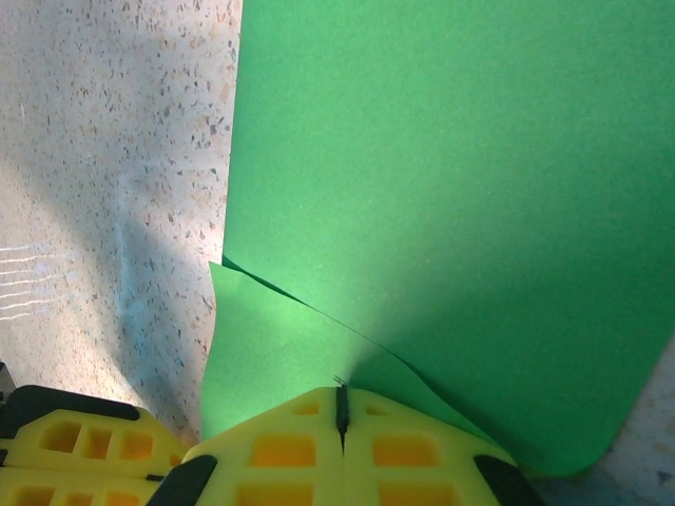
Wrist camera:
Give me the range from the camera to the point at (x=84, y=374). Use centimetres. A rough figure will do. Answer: 25 cm
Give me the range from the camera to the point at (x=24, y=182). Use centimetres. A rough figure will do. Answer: 29 cm
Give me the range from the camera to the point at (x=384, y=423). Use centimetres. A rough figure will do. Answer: 7 cm
